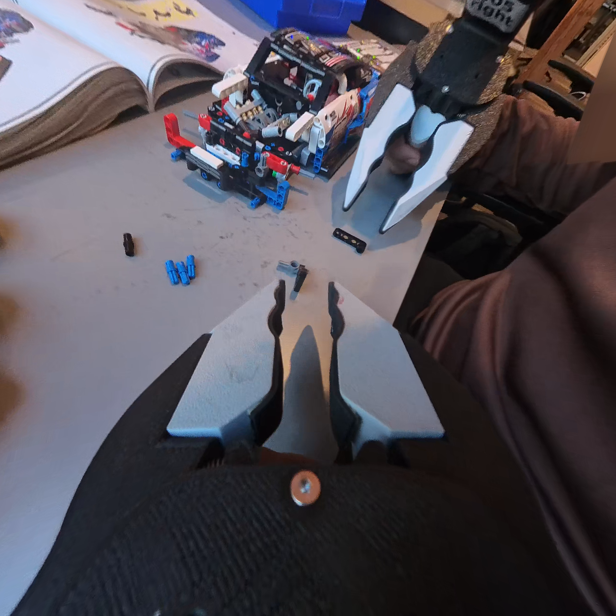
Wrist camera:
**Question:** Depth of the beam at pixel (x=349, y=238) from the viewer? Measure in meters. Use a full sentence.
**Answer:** In this image, the depth of the beam at pixel (x=349, y=238) is roughly 0.225 meters.

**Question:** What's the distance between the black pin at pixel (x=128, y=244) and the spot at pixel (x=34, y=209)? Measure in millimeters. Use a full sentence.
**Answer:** The estimated distance from the spot at pixel (x=34, y=209) to the black pin at pixel (x=128, y=244) is 65 millimeters.

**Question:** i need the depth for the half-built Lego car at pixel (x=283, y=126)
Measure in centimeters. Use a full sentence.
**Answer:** From the viewpoint of this photo, the half-built Lego car at pixel (x=283, y=126) is 23.1 centimeters away.

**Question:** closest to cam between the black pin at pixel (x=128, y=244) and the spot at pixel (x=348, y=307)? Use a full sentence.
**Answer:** Weighing the black pin at pixel (x=128, y=244) against the spot at pixel (x=348, y=307) for camera distance, the nearer is the spot at pixel (x=348, y=307).

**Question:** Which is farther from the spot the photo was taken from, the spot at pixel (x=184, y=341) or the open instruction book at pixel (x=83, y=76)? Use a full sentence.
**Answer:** Of the spot at pixel (x=184, y=341) and the open instruction book at pixel (x=83, y=76), the one farther from the camera is the open instruction book at pixel (x=83, y=76).

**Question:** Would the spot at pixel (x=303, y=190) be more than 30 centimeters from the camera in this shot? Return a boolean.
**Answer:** false

